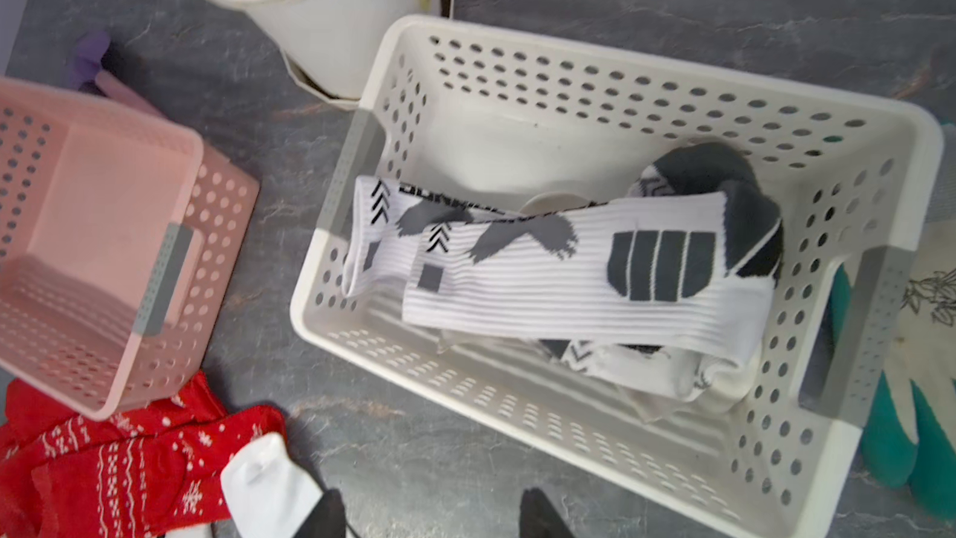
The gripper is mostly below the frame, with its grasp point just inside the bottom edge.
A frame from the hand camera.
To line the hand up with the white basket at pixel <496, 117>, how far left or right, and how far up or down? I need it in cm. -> 5.1 cm right and 5.5 cm up.
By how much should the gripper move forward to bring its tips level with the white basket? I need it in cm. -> ~28.2 cm.
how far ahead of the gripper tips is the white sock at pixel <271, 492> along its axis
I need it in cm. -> ~15.3 cm.
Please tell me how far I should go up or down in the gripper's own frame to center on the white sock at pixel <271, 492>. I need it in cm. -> 18.9 cm down.
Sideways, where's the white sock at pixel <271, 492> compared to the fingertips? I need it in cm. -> 12.5 cm left.
